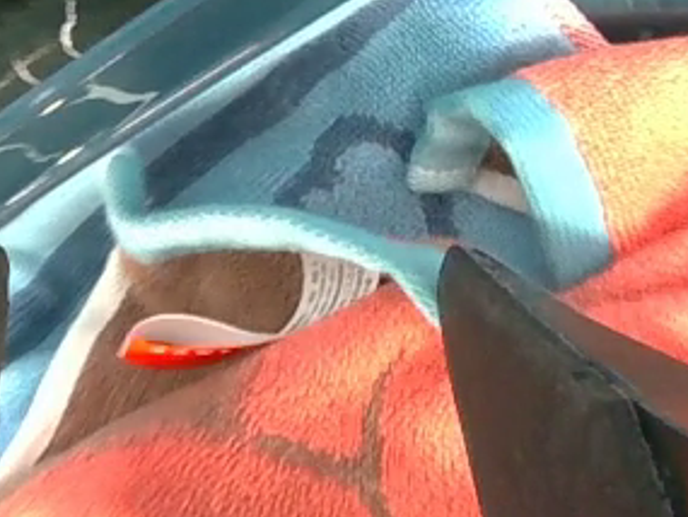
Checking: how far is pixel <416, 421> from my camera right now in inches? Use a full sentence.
Pixel <416, 421> lies at roughly 6.6 in from the camera.

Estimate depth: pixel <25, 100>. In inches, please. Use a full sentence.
The distance from the camera to pixel <25, 100> is 7.7 in.

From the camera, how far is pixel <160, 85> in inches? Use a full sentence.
The distance from the camera to pixel <160, 85> is 7.7 in.

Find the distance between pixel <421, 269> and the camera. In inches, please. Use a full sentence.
The camera sees pixel <421, 269> at a depth of 6.4 in.

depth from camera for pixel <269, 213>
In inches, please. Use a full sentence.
Measured from the camera, pixel <269, 213> is 6.7 in away.

